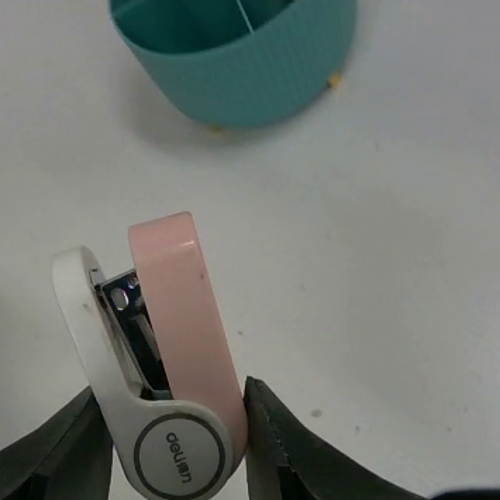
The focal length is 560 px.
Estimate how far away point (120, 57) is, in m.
0.467
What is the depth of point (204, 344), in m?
0.126
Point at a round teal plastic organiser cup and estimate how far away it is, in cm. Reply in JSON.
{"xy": [240, 54], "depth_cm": 30.5}
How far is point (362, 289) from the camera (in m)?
0.333
